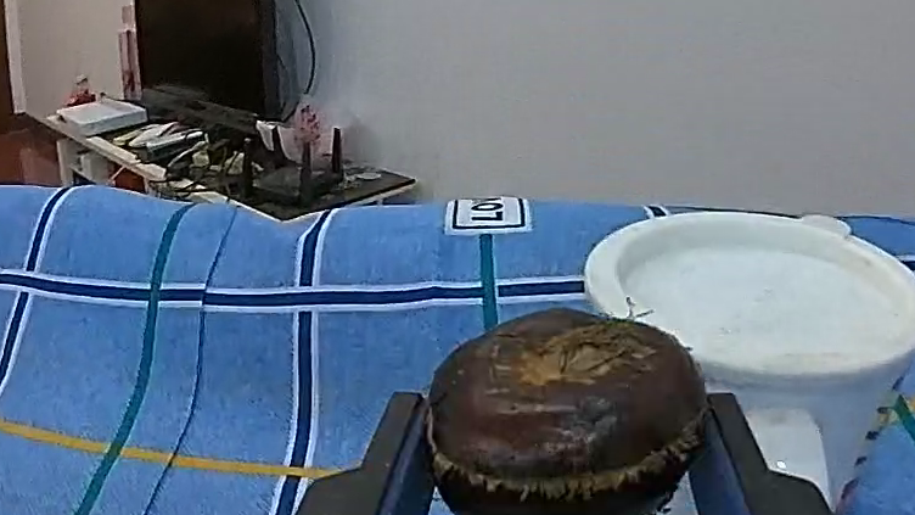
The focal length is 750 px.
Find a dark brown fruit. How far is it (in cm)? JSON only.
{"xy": [565, 423], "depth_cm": 10.0}
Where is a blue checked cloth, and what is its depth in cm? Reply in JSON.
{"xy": [4, 307], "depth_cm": 29.2}
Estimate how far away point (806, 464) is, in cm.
15.9
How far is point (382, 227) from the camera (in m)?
0.33
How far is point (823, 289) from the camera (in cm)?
21.1
